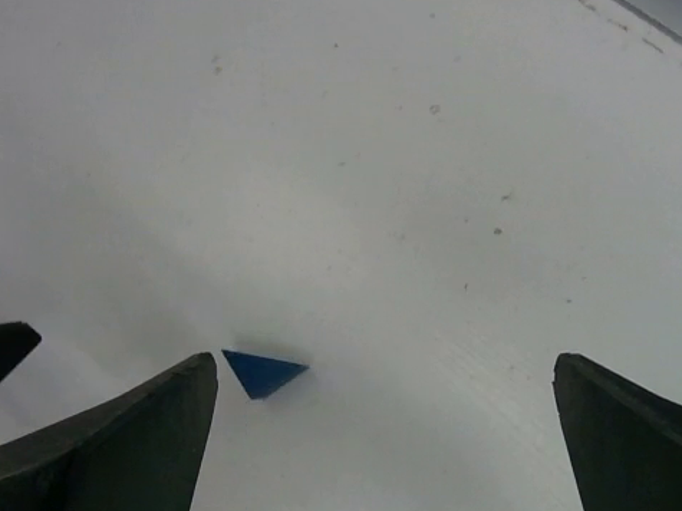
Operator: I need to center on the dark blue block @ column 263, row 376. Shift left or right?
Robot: Left
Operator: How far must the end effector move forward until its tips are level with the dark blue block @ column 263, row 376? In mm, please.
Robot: 117 millimeters
